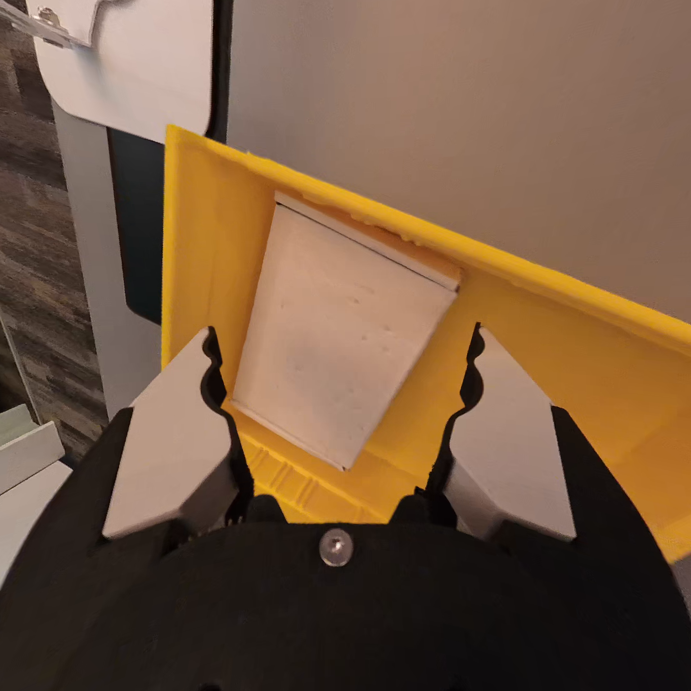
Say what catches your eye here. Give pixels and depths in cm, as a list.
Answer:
- yellow bin (523, 336): 18.5 cm
- shut white mailer box (337, 336): 17.1 cm

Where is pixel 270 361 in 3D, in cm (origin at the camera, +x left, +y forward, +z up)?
(5.1, 19.6, -1.1)

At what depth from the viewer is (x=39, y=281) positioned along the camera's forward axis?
5.390ft

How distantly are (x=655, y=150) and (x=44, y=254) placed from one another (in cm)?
224.5

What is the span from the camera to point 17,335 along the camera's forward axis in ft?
6.579

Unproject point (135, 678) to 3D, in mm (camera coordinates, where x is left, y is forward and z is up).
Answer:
(28, 38, -43)

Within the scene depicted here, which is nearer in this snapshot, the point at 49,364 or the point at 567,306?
the point at 567,306

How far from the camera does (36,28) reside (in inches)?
6.64

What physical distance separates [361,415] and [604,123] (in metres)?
0.194

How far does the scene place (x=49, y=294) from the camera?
165.2cm

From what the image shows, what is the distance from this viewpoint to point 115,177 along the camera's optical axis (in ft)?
0.829

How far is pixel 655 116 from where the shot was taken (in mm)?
132

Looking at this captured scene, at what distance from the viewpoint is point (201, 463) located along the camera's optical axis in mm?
68

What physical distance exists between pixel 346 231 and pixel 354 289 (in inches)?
1.16

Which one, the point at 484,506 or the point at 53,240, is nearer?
the point at 484,506

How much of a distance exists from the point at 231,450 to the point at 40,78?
1.843 metres

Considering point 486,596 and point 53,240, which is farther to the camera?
point 53,240

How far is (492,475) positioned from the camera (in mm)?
65
